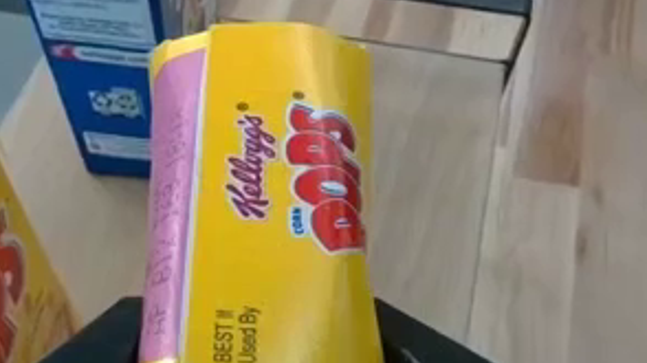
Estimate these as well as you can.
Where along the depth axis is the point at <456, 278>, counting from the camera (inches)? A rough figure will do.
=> The point at <456, 278> sits about 10 in away.
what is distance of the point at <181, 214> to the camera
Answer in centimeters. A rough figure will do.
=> 9 cm.
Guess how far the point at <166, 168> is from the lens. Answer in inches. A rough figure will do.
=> It's roughly 4 in from the lens.
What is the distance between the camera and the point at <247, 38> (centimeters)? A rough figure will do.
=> 11 cm or so.
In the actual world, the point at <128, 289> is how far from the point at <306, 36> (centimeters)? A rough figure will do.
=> I get 16 cm.
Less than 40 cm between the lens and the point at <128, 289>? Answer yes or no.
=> yes
